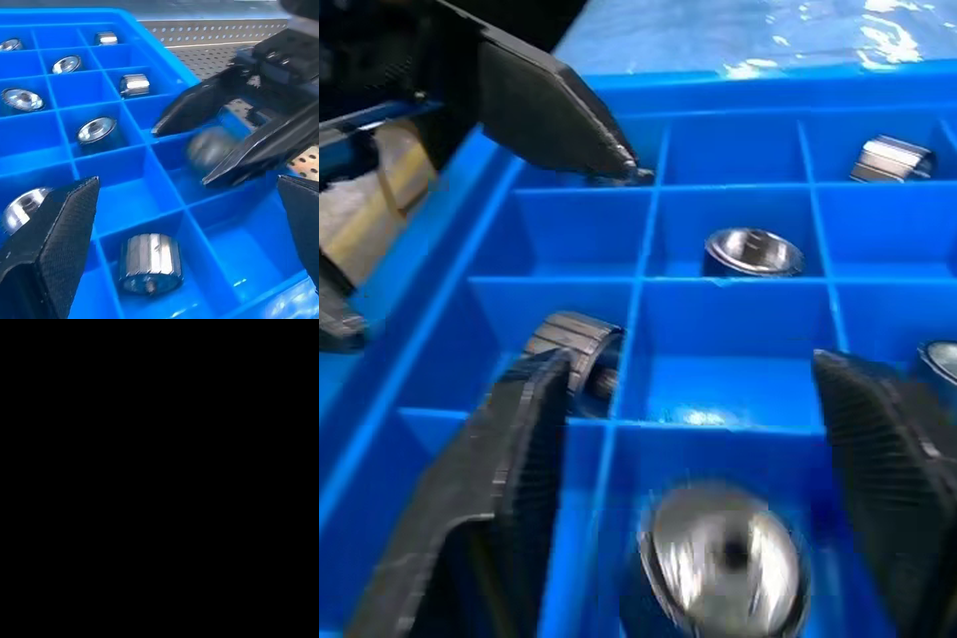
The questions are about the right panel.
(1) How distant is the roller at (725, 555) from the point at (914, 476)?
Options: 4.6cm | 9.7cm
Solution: 4.6cm
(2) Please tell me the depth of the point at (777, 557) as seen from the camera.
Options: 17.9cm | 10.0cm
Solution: 10.0cm
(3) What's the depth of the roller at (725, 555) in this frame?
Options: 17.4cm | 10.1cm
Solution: 10.1cm
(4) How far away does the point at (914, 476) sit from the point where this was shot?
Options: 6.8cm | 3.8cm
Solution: 6.8cm
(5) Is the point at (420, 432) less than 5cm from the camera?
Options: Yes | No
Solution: No
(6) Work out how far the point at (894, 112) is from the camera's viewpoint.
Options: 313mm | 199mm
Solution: 199mm
